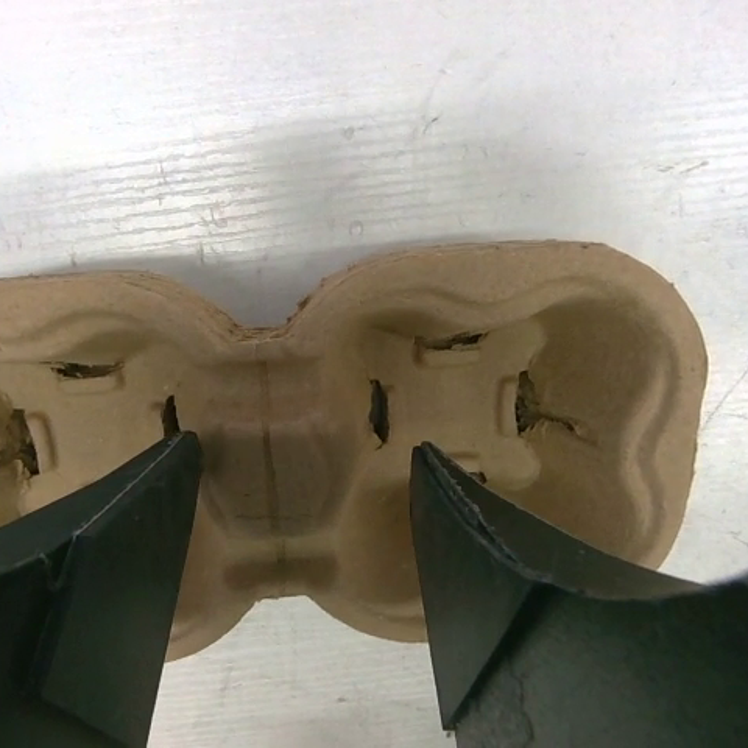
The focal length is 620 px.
### How far in front of the end effector tip, along its axis, is the brown cup carrier, in inches?
1.1in

### How far sideways must you move the gripper to be aligned with the brown cup carrier?
A: right 2.5in B: left 2.5in
A

